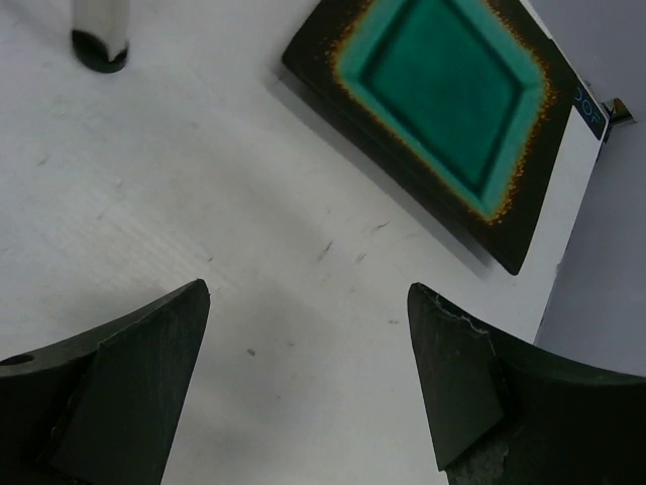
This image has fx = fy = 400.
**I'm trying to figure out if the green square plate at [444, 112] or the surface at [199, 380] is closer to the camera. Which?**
surface at [199, 380]

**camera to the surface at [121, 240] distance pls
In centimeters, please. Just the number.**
18

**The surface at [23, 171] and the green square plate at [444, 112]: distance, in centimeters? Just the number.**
25

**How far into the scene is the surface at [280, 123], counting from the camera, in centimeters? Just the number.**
22

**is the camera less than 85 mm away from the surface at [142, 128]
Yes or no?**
no

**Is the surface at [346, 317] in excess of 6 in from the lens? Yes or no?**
yes

